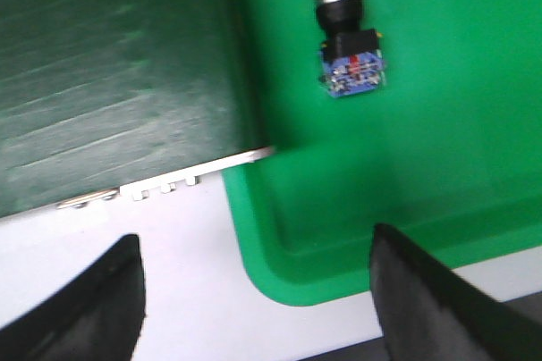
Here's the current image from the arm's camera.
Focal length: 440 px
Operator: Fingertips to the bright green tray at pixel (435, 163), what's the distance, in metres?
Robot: 0.212
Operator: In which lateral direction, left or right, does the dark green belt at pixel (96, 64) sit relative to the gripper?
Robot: left
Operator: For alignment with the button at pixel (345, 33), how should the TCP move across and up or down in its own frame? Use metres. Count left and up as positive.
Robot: [-0.056, 0.040]
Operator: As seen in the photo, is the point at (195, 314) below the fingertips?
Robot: yes
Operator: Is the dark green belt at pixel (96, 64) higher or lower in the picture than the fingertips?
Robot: higher
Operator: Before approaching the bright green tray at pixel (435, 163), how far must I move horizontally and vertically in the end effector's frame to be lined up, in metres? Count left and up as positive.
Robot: [-0.119, -0.044]
